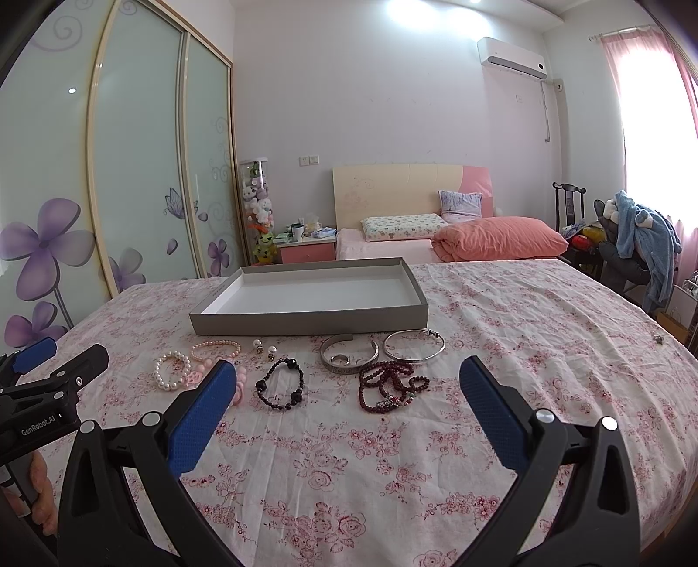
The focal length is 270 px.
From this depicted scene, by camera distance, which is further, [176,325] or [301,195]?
[301,195]

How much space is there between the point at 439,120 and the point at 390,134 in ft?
1.651

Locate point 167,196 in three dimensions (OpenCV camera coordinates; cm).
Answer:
(-103.3, -49.6, 123.1)

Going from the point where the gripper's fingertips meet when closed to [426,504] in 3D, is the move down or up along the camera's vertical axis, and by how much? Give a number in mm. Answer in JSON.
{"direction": "down", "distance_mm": 108}

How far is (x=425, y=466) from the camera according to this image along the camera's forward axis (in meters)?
0.156

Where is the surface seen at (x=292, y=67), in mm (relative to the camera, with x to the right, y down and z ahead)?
(-511, -1958, 1828)

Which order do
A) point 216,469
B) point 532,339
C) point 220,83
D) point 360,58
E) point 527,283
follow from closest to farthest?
point 216,469
point 532,339
point 527,283
point 220,83
point 360,58

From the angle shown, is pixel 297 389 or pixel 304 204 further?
pixel 304 204

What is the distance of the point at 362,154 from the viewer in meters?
2.155

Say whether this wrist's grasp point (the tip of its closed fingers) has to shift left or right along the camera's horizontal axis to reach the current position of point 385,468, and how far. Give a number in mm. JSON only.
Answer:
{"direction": "right", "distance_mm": 26}

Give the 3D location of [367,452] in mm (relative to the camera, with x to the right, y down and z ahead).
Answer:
(15, 128, 175)

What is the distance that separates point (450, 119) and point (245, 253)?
2318 mm

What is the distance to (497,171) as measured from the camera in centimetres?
219.3

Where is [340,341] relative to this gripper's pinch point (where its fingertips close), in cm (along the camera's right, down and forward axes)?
(-1.0, 3.4, 19.2)

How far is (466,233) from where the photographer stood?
1219 mm

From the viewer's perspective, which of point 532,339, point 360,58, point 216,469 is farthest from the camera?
point 360,58

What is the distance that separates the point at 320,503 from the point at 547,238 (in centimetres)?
149.4

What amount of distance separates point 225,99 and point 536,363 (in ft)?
8.748

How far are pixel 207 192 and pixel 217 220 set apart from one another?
0.243 m

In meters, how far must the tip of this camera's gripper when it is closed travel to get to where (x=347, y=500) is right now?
0.108

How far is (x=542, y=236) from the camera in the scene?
1.124m

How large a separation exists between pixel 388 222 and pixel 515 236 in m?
1.060

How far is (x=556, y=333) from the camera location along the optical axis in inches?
10.84

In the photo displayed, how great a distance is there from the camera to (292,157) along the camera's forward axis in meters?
2.148

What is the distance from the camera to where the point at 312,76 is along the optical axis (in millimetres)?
1874

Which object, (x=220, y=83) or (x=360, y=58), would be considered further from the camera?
(x=360, y=58)

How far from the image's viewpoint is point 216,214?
1.818 m
